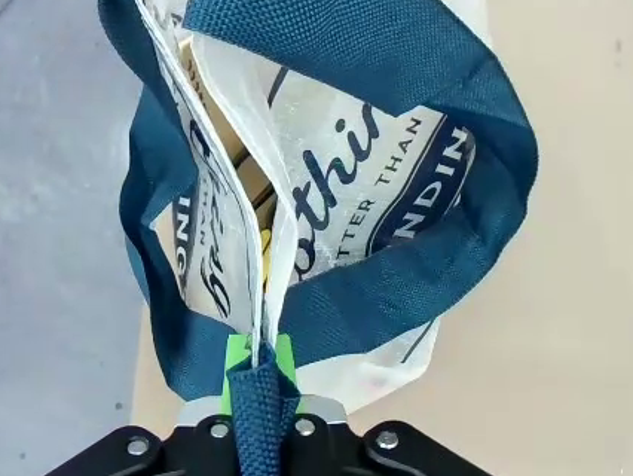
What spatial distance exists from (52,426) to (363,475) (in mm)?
1618

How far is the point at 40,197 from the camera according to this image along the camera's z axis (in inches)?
52.75

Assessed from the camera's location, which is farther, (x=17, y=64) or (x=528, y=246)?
(x=17, y=64)

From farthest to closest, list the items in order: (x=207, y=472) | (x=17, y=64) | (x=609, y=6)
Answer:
(x=17, y=64) → (x=609, y=6) → (x=207, y=472)

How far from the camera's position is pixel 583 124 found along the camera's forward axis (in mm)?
345

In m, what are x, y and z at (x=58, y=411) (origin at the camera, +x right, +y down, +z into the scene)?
(-0.742, 0.519, 1.400)

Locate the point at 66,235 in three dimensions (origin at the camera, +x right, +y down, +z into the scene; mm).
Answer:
(-667, -1, 1334)

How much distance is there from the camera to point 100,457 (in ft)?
0.295

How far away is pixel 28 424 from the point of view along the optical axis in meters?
1.427

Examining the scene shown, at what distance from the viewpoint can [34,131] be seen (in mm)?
1327

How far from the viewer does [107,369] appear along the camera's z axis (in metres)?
1.355

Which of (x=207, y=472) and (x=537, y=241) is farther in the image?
(x=537, y=241)

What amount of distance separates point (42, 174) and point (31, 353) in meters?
0.523

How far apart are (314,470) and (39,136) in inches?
58.30

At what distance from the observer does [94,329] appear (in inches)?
53.06

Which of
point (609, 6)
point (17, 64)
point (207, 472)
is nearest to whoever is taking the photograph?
point (207, 472)

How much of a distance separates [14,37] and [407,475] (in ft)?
5.351

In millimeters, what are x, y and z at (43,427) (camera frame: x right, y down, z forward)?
(-807, 587, 1416)

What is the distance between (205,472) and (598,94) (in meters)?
0.363

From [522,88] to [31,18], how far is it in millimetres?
1442

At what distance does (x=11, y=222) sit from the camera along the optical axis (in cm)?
136.3

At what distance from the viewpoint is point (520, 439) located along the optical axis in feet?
1.246

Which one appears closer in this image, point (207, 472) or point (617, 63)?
point (207, 472)
